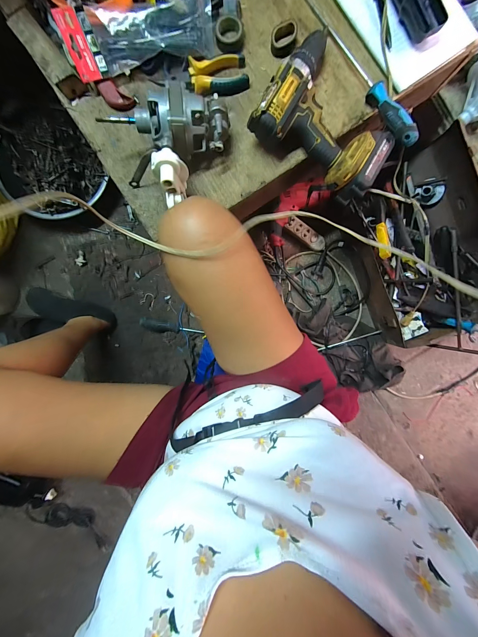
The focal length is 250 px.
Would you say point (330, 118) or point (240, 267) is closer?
point (240, 267)

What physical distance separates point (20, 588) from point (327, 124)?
1561 millimetres

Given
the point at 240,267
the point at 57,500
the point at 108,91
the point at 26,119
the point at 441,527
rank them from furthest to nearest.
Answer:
the point at 57,500, the point at 26,119, the point at 108,91, the point at 240,267, the point at 441,527

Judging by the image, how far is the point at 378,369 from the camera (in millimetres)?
707

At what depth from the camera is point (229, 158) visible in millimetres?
420

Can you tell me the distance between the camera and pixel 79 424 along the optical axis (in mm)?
398

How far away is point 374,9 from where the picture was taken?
37.5cm

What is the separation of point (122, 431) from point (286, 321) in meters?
0.333

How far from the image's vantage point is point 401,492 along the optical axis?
20.2cm

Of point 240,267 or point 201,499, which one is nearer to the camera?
point 201,499

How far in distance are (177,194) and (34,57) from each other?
321mm

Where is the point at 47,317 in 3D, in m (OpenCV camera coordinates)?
(-0.542, -0.008, 0.739)

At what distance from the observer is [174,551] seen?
18.6 centimetres

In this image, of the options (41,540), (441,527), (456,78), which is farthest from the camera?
(41,540)

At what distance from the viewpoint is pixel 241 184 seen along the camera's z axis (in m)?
0.423

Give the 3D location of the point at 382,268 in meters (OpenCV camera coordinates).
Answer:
(0.381, -0.135, 0.643)

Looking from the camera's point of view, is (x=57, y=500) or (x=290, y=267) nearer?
(x=290, y=267)

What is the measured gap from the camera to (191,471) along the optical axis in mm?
228

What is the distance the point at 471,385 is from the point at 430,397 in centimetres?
14.1

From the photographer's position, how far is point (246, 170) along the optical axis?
420 millimetres

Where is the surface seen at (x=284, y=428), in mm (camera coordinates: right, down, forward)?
(46, 105, 252)

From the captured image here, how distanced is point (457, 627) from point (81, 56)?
2.318 ft

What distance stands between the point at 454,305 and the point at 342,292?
0.265m
